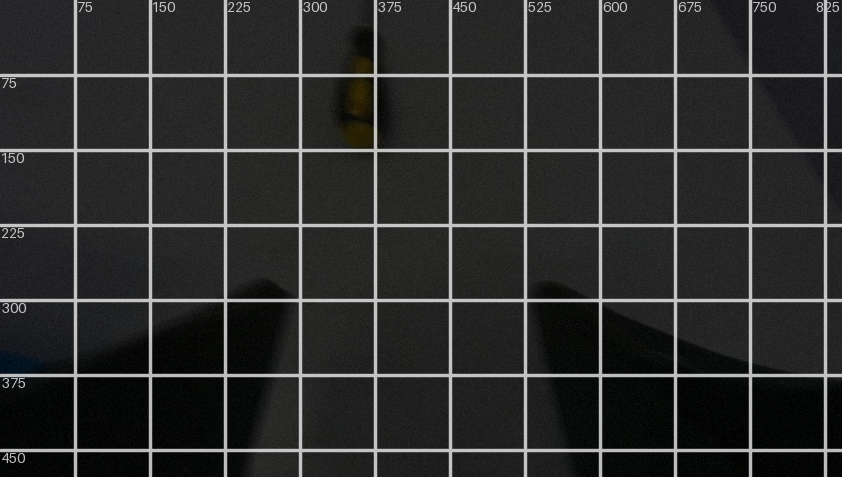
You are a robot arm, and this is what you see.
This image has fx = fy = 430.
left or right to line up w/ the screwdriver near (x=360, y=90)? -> Left
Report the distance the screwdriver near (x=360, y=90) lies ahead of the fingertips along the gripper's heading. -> 0.146 metres
